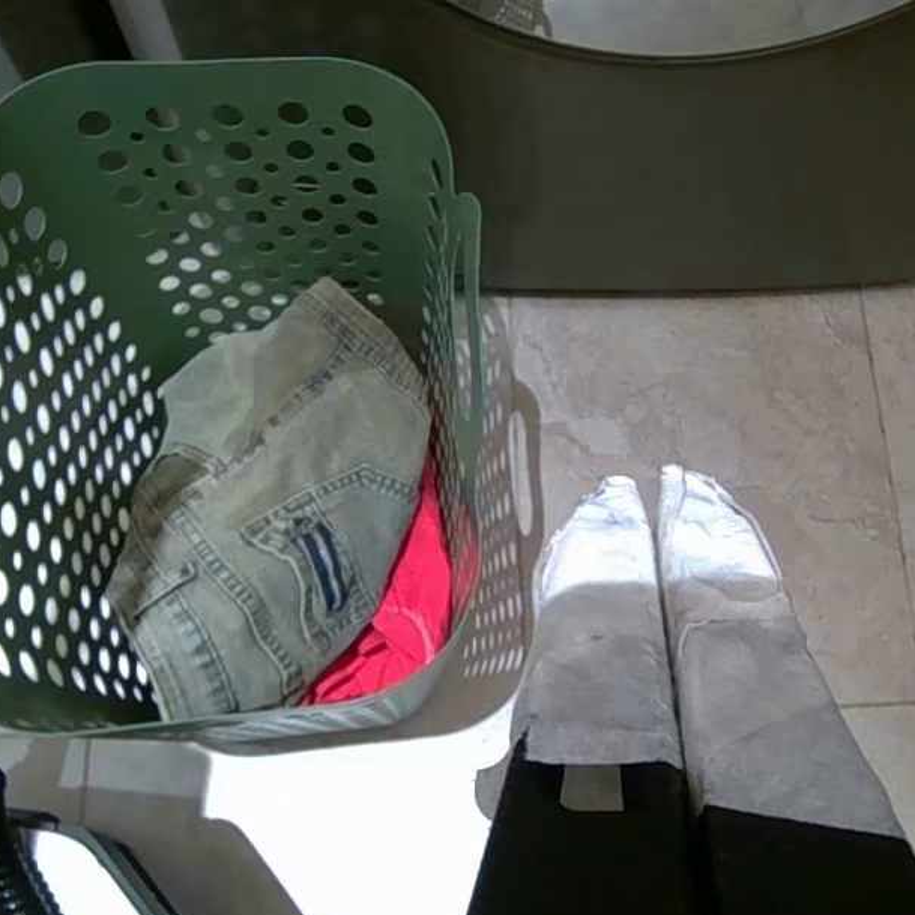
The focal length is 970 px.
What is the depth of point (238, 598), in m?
0.644
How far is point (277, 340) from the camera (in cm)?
73.7
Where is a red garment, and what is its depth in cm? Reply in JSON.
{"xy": [403, 636], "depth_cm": 69.8}
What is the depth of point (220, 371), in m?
0.769
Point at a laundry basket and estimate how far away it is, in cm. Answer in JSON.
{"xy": [182, 185], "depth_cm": 67.7}
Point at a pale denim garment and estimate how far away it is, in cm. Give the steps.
Pixel: (275, 493)
Endpoints: (146, 470), (402, 542)
Size in the image = sqrt((402 - 146)^2 + (542 - 470)^2) = 266 px
Physical size ≈ 19.4 cm
Distance = focal length * physical size / size in the image = 970 * 19.4 / 266 = 70.7 cm
